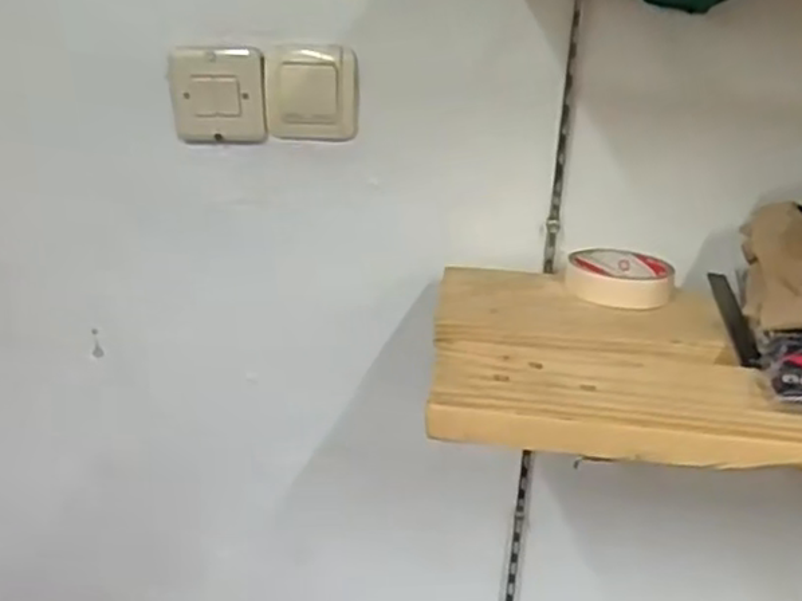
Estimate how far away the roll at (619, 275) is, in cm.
71.2
